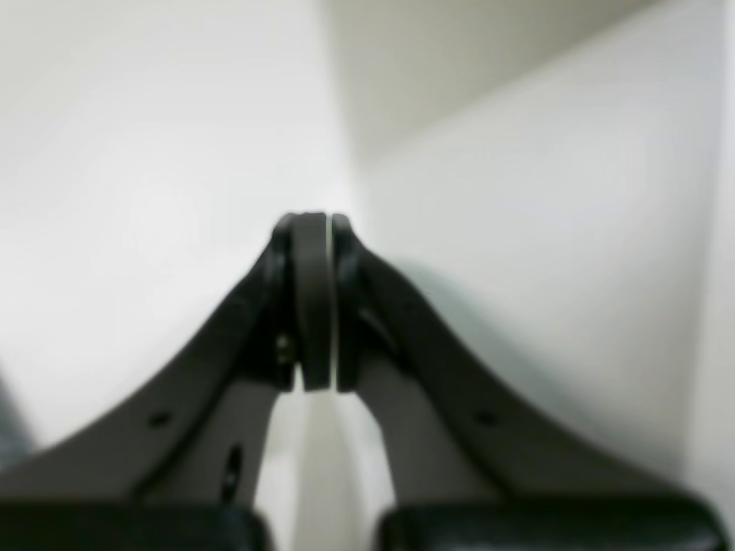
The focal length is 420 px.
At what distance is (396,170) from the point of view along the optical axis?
140mm

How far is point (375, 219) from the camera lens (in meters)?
0.13

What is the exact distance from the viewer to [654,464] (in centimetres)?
12.6

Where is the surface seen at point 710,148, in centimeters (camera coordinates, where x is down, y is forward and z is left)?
(-4.5, 16.1, -12.1)

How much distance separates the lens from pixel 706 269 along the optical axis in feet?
0.48

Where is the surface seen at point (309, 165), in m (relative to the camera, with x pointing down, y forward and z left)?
(-0.036, 0.135, 0.019)

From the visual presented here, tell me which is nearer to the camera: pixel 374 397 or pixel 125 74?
pixel 374 397

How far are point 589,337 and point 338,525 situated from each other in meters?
0.09

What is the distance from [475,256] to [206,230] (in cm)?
8.4

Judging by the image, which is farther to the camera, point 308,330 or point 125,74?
point 125,74

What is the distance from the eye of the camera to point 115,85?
13.0cm

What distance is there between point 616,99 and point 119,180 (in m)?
0.17

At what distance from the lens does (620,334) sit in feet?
0.44

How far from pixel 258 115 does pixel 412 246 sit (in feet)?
0.22

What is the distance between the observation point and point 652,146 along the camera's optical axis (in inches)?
6.21

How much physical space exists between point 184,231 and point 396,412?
0.09 m

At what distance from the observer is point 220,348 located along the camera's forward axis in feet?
0.23

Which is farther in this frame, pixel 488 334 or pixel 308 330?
pixel 488 334

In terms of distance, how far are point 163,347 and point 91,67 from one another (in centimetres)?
9.7

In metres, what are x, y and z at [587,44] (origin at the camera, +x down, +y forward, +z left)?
(-0.087, 0.167, -0.082)

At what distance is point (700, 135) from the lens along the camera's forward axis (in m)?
0.16
